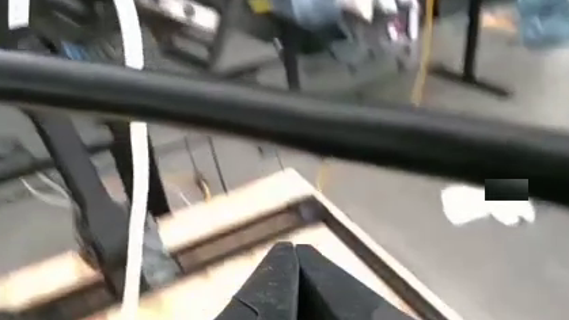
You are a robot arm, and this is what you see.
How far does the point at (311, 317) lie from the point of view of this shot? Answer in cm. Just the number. 8.3
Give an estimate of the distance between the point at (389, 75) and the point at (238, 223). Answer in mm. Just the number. 3060
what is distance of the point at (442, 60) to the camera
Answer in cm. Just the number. 375.8
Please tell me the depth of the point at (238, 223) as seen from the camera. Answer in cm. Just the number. 82.3
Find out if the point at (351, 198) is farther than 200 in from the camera No
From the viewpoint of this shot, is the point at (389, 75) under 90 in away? No
